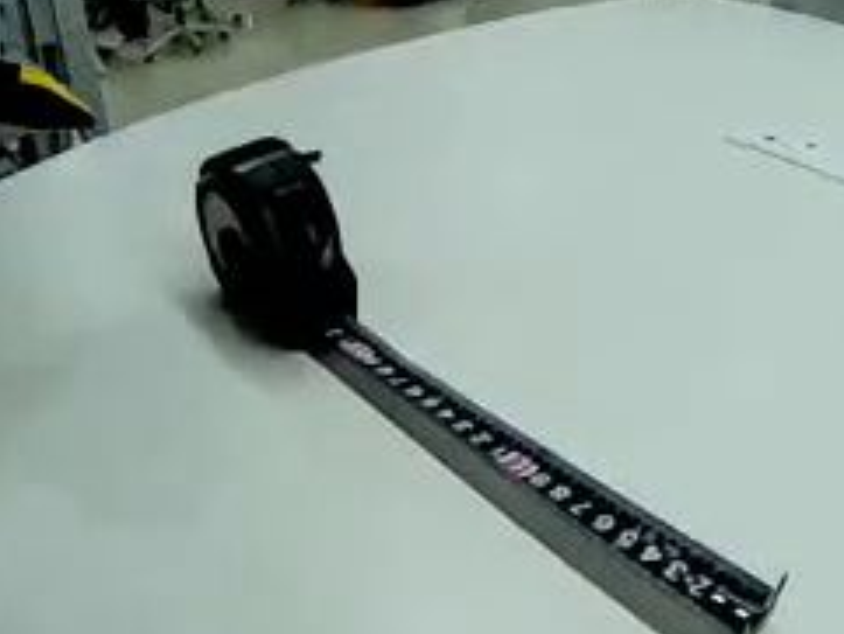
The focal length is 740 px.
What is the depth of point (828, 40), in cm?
84.7
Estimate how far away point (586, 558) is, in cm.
23.5
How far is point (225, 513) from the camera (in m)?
0.26
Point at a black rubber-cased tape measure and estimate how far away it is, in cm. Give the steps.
Location: (281, 271)
Edge pixels: (242, 144), (307, 347)
Size in pixels = sqrt((307 - 242)^2 + (347 - 144)^2) = 213 px
Actual size ≈ 9.9 cm
Distance = focal length * actual size / size in pixels = 740 * 9.9 / 213 = 34.4 cm
